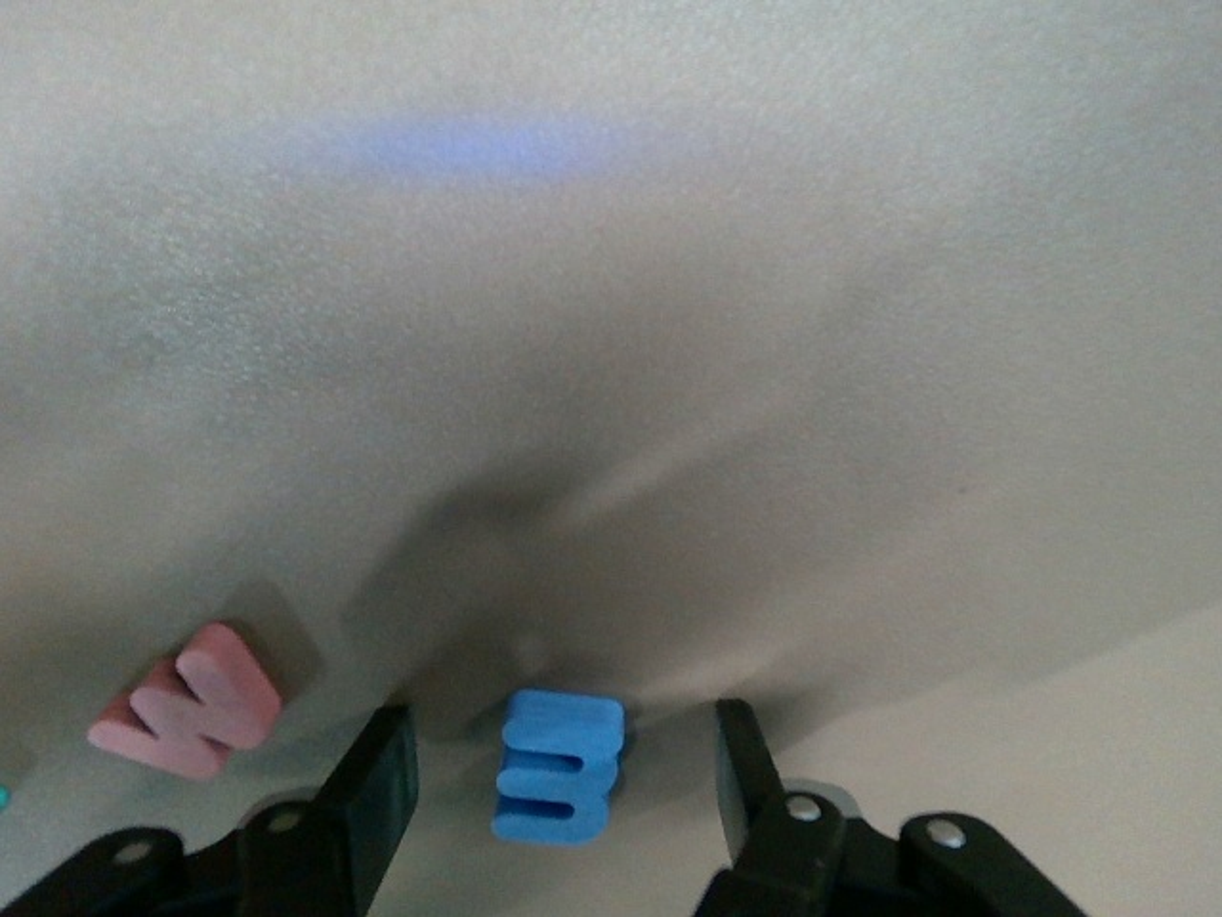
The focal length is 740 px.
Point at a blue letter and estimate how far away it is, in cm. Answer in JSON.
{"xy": [558, 765], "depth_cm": 14.8}
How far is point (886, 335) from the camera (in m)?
0.116
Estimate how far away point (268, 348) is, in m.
0.116
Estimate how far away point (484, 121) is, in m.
0.102
